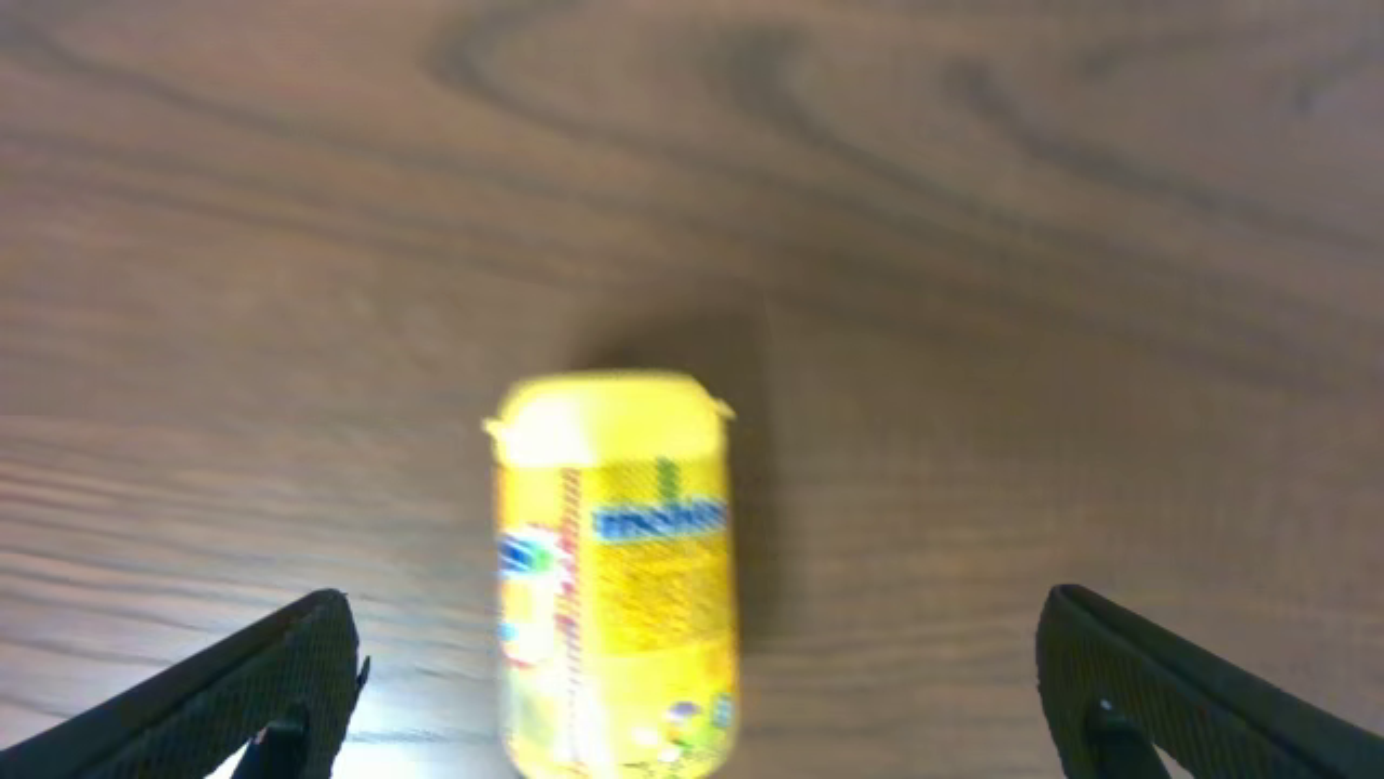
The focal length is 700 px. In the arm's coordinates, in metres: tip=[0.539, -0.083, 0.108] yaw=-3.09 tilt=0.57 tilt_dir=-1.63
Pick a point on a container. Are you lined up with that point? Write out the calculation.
Container: at (613, 490)
Going straight down, the gripper lands at: (666, 583)
Offset right in the image: about -0.012 m
Offset up in the image: about 0.021 m
Image right, in the arm's axes = (cos(yaw), sin(yaw)) = (cos(-3.09), sin(-3.09)) = (-0.999, -0.052)
Image up, in the arm's axes = (-sin(yaw), cos(yaw)) = (0.052, -0.999)
Move = offset right * image right + offset up * image up = -0.012 * (-0.999, -0.052) + 0.021 * (0.052, -0.999) = (0.013, -0.020) m
Goal = tip + move = (0.539, -0.083) + (0.013, -0.020) = (0.552, -0.103) m
Distance to move = sqrt(0.013^2 + (-0.020)^2) = 0.024 m
Lined up (within 0.02 m)? 0.024 >= 0.02, so no
